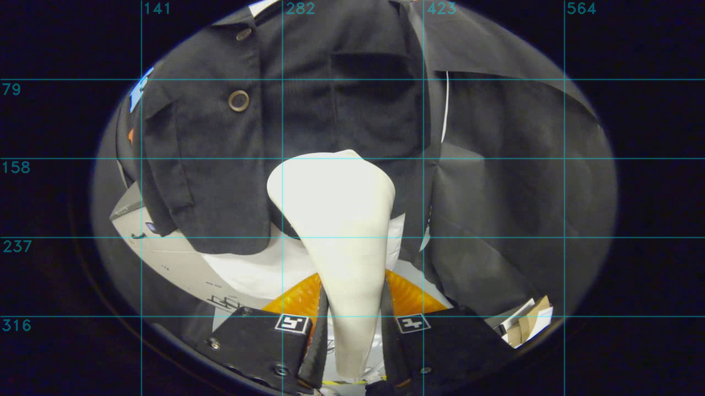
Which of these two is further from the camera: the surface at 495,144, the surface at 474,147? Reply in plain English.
The surface at 474,147.
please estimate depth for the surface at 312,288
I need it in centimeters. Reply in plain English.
That's 10.8 cm.
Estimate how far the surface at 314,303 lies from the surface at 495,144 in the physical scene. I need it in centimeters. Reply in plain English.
Around 68.2 cm, point to point.
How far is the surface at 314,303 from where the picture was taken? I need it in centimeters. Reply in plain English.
Maybe 8.9 cm.
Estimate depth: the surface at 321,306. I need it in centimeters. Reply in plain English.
Looks like 8.6 cm.
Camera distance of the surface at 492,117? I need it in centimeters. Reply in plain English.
About 36.4 cm.
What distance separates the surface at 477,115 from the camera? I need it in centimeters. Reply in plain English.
It's roughly 42.1 cm from the lens.
